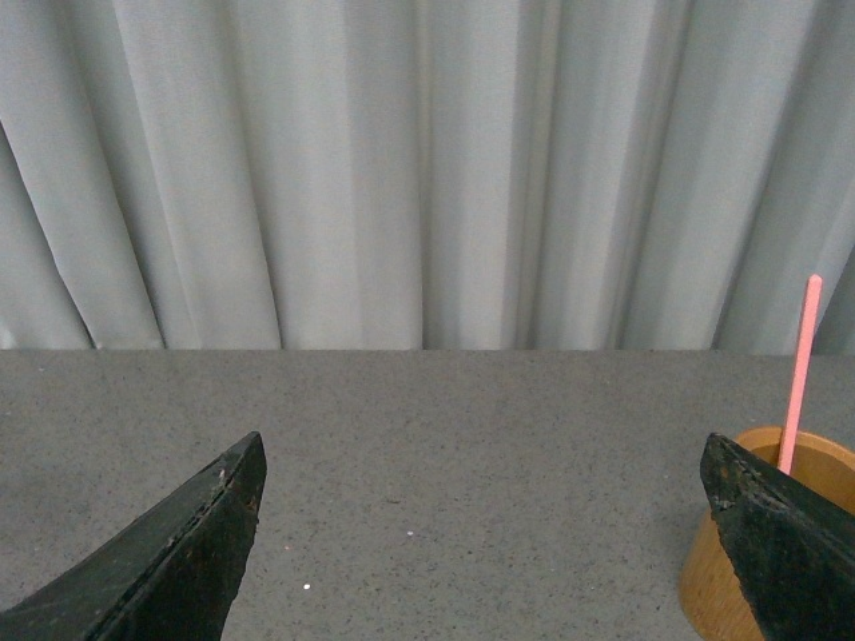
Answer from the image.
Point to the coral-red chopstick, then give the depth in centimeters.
(800, 375), 31.1 cm
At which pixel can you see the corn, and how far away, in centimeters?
I can't spot any corn.
